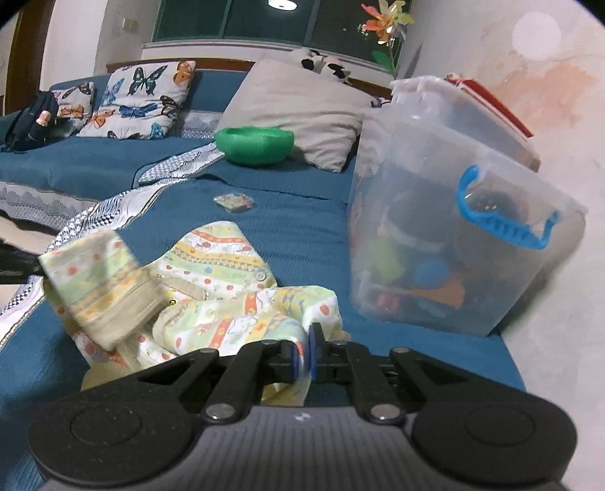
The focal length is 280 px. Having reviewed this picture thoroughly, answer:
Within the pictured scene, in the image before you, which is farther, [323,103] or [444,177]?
[323,103]

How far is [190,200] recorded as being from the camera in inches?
21.39

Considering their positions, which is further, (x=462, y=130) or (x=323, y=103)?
(x=323, y=103)

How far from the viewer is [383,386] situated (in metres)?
0.066

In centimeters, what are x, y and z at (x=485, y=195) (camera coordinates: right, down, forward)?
(18.3, -6.7, 23.3)

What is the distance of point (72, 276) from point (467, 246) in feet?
1.332

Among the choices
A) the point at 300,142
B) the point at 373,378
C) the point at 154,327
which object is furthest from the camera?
the point at 300,142

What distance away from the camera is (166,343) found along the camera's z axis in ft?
0.663

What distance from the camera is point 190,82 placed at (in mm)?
1122

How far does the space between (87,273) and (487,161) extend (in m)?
0.373

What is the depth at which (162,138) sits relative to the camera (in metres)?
1.126

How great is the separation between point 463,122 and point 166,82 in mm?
1362

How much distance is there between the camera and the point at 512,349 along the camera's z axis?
1.140ft

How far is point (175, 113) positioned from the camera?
115.6 cm

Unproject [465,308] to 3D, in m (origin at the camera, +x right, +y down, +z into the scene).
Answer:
(0.229, 0.065, 0.343)

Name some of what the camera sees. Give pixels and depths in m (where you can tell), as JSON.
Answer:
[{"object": "garment", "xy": [212, 287], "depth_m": 0.341}, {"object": "clear plastic bin", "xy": [454, 242]}]

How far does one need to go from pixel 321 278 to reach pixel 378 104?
107.5 centimetres

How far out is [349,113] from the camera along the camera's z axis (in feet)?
3.354
